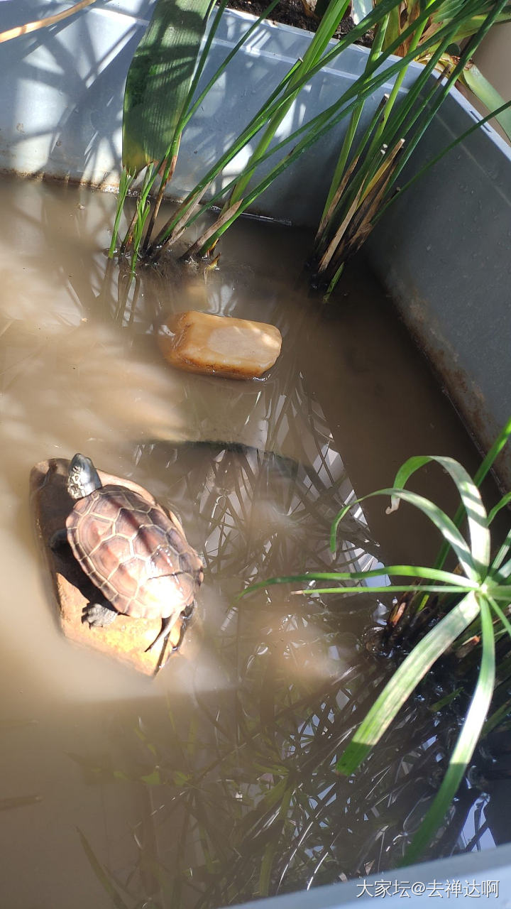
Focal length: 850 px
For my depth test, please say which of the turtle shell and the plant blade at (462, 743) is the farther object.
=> Between the turtle shell and the plant blade at (462, 743), the greater distance from the camera belongs to the turtle shell.
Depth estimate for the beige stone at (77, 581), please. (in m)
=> The beige stone at (77, 581) lies at roughly 0.698 metres from the camera.
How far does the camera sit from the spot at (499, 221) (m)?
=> Looking through the camera, the spot at (499, 221) is about 0.925 metres away.
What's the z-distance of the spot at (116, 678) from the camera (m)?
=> The distance from the camera to the spot at (116, 678) comes out to 0.659 metres.
